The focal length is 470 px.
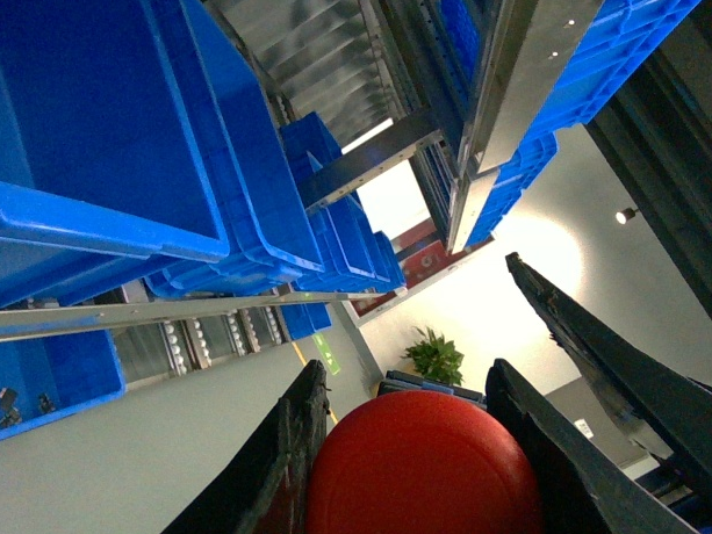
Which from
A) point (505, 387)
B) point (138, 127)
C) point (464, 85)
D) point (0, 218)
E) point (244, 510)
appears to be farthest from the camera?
point (464, 85)

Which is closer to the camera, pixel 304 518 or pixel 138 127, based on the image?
pixel 304 518

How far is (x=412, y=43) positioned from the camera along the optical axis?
3.123 feet

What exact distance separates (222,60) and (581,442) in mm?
890

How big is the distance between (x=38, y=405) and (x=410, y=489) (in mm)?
1145

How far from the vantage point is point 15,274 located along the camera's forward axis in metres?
0.33

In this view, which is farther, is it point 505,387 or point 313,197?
point 313,197

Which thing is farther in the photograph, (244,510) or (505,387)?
(505,387)

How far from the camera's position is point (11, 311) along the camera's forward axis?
374 mm

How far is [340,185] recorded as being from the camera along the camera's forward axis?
0.99 m

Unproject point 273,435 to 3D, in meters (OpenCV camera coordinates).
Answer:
(-0.013, 0.026, 0.072)

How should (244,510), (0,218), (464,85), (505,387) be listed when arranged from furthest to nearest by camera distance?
(464,85) > (0,218) > (505,387) > (244,510)

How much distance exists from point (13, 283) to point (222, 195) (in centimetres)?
26.0

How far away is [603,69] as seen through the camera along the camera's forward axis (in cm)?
60.8

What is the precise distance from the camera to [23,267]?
1.071 feet

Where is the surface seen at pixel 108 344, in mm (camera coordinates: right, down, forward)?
(-572, 179, 1066)

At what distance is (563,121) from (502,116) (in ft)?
0.82

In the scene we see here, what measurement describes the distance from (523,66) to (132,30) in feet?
1.31

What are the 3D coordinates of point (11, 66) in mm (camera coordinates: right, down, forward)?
(-353, -205, 476)

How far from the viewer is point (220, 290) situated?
2.359 feet

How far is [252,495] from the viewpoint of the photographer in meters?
0.06

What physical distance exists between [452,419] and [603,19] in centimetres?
54.9

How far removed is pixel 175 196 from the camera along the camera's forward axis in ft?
1.44
